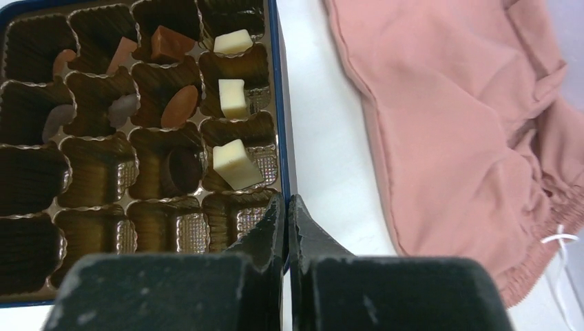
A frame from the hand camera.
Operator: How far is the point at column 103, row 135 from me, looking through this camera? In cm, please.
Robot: approx. 20.4 cm
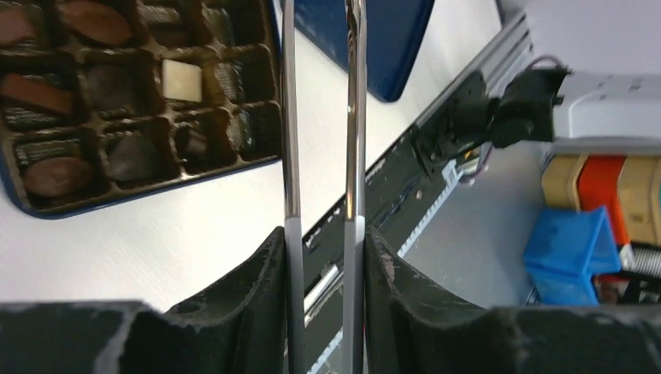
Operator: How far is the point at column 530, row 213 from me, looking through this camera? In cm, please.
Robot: approx. 74.6 cm
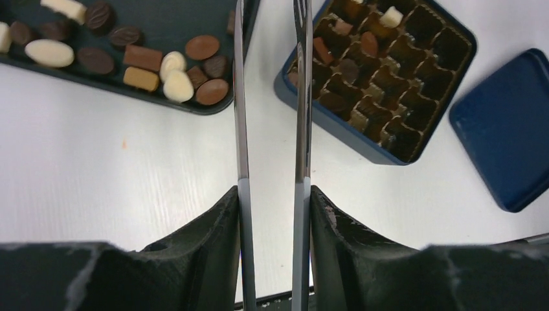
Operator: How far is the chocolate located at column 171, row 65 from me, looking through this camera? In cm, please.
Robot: approx. 30.2 cm
